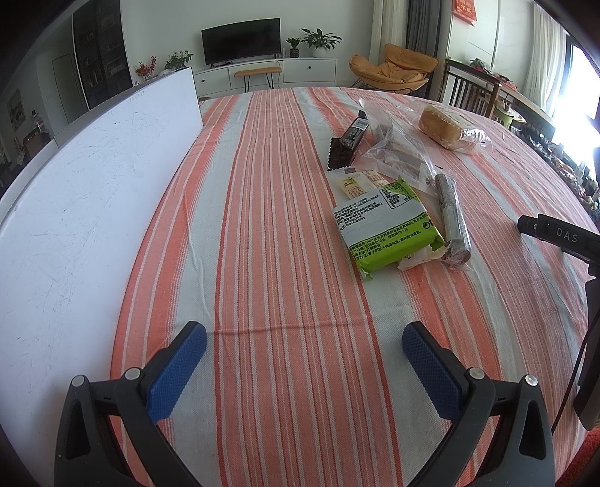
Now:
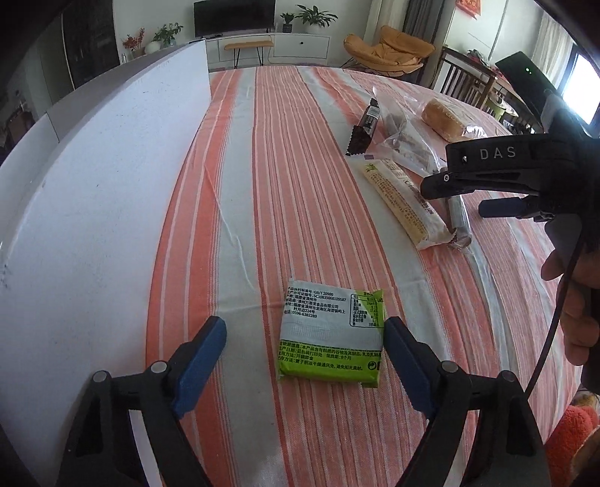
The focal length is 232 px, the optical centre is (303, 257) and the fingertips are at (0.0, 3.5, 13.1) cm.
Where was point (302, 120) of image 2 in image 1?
[287, 140]
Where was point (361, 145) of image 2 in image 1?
[343, 158]
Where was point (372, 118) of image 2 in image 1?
[357, 130]
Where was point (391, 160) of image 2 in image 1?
[374, 171]
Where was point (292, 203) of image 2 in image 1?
[260, 226]
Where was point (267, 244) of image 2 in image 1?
[228, 269]
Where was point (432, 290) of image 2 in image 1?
[418, 317]
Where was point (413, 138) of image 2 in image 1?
[402, 145]
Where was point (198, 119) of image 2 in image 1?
[185, 145]
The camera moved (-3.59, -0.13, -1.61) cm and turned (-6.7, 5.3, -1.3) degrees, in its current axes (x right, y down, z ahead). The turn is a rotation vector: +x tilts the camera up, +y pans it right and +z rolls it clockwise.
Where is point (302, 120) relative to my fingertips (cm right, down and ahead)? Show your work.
Same point in image 1: (287, 140)
Lens distortion: too large to triangulate
Depth by eye: about 23.5 cm
Right of the camera: about 0.0 cm
Down from the camera: about -15.9 cm
From the fingertips = (right, down, depth) - fingertips = (0.0, -15.9, 23.5) - (0.0, 3.5, 13.1) = (0.0, -19.4, 10.4) cm
Between the fingers? no
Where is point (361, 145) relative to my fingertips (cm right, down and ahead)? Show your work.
Same point in image 1: (343, 158)
Lens distortion: too large to triangulate
Depth by eye: about 19.8 cm
Right of the camera: about 5.6 cm
Down from the camera: about -10.8 cm
From the fingertips = (right, down, depth) - fingertips = (5.6, -10.8, 19.8) - (0.0, 3.5, 13.1) = (5.6, -14.3, 6.7) cm
Between the fingers? no
